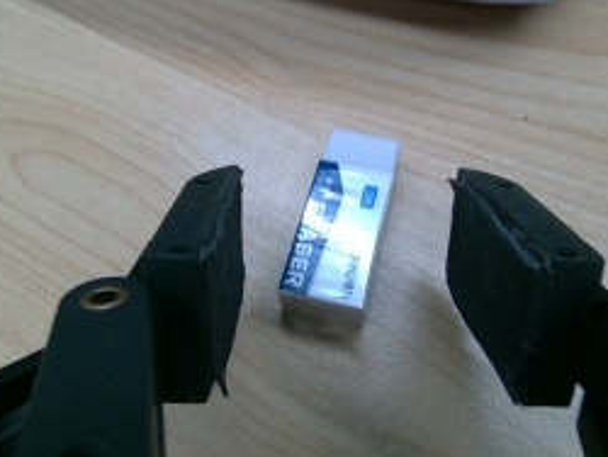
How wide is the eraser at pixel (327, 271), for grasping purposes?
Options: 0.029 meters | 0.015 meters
0.015 meters
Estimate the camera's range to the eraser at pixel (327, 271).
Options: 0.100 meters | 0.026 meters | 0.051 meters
0.100 meters
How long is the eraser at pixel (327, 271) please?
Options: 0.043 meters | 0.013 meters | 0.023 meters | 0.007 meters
0.043 meters
